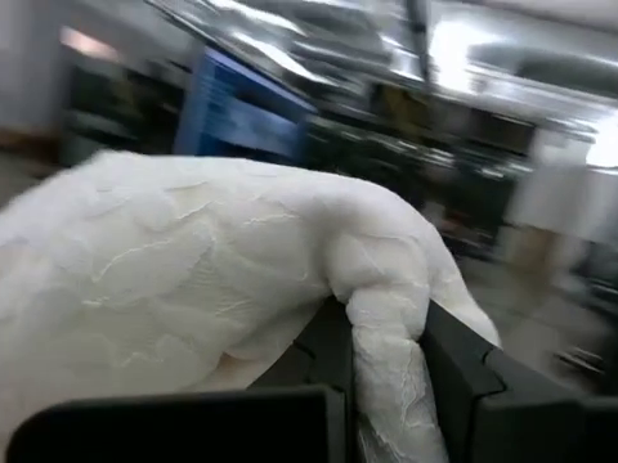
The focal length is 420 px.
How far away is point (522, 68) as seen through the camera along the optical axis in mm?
4179

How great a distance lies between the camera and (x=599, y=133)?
4.019 meters

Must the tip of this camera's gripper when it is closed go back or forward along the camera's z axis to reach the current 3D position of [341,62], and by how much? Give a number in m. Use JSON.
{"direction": "forward", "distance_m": 4.560}

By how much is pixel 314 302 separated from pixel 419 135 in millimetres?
4708

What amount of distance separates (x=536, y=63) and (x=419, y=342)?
5.005 meters

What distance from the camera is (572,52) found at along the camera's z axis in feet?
13.197

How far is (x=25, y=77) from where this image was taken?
14.237ft

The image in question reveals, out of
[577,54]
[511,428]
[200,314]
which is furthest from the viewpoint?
[577,54]

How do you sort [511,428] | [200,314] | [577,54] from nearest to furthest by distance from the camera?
[511,428] → [200,314] → [577,54]

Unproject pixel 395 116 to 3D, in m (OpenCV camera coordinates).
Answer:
(0.965, -1.274, 4.559)

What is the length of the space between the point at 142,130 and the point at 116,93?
0.438 metres

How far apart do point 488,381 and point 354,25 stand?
16.300ft

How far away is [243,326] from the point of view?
8.8cm

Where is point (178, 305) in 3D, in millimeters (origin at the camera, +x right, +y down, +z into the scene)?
(-27, 15, 88)

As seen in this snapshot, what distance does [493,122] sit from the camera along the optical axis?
14.338ft

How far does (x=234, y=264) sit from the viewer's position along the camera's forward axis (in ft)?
0.287

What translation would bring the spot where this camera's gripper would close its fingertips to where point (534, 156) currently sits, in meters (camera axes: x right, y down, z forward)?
(2.389, -0.824, 4.148)

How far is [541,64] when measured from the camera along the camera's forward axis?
162.33 inches

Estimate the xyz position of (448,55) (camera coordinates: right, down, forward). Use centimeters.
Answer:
(149.9, -188.5, 436.5)

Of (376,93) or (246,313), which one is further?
(376,93)

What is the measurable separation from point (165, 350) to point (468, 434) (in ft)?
0.197

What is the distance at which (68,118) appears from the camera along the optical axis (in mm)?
4426

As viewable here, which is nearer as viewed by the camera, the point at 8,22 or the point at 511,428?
the point at 511,428

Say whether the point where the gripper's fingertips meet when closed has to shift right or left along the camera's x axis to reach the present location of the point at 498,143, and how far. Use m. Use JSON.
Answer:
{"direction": "right", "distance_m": 2.033}

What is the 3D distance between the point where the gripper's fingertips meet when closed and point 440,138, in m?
4.708

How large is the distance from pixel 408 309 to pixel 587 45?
514.4 cm
